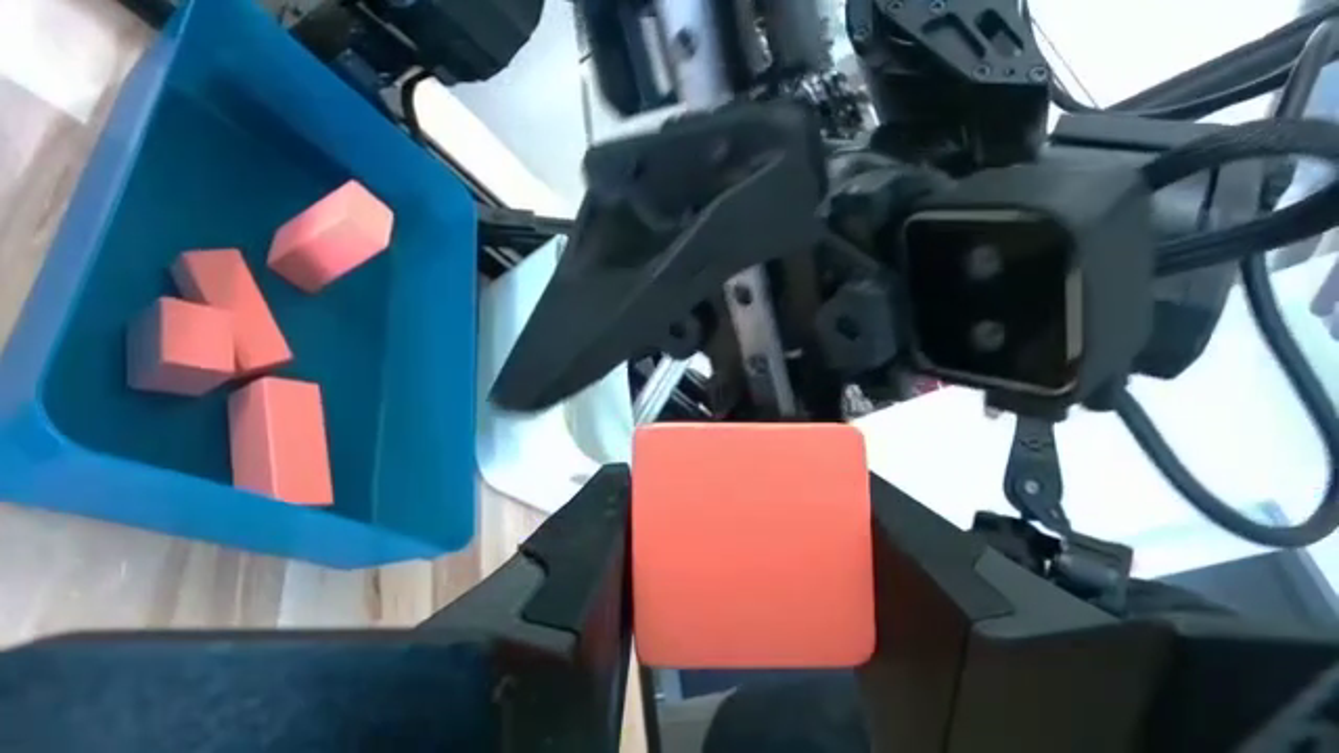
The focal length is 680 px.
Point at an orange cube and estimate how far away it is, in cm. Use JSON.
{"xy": [752, 542], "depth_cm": 8.6}
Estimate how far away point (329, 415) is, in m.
0.371
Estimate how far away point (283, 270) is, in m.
0.373
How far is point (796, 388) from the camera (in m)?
0.176
